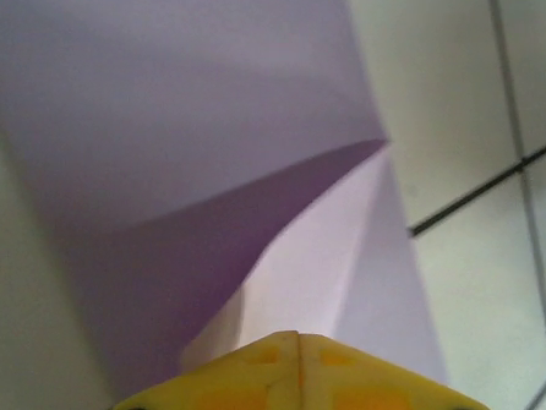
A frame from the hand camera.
### For my depth test, please say which of the surface at x=350, y=98 and the surface at x=274, y=384 is the farther object.
The surface at x=350, y=98 is further away.

### What's the distance to the surface at x=200, y=342 from the camera position in mm?
110 millimeters.

### distance the surface at x=181, y=0 and the surface at x=350, y=98
(Unit: mm)
I get 56 millimeters.

### How much greater is the camera distance to the surface at x=225, y=137 than to the surface at x=41, y=135 in mm?
It's 24 millimeters farther away.

### is the camera less than 50 millimeters away from the surface at x=181, y=0
No

### What depth would a depth sensor at the camera report for the surface at x=141, y=21 in mm?
I'd say 100 millimeters.

### how far is the surface at x=41, y=135 from the surface at x=141, y=21 in real life
(Unit: mm)
My estimate is 32 millimeters.

